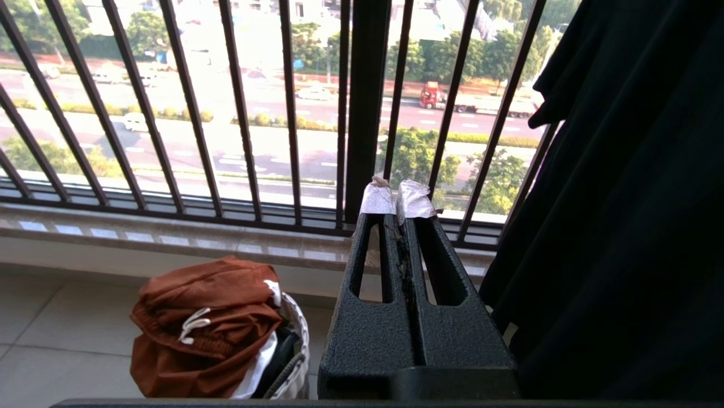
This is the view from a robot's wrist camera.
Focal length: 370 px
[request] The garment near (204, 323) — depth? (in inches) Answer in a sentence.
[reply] From the lens, the garment near (204, 323) is about 27.9 inches away.
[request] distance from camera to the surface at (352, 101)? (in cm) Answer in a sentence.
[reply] The surface at (352, 101) appears at a camera distance of 86.1 centimetres.
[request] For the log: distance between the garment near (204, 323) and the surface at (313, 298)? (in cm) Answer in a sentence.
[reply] The straight-line distance between the garment near (204, 323) and the surface at (313, 298) is 63.1 centimetres.
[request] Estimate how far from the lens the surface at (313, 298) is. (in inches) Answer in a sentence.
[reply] From the lens, the surface at (313, 298) is about 51.9 inches away.
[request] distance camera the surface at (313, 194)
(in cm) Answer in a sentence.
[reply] The surface at (313, 194) lies at roughly 113.9 centimetres from the camera.
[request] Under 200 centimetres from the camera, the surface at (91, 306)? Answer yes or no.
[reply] Yes
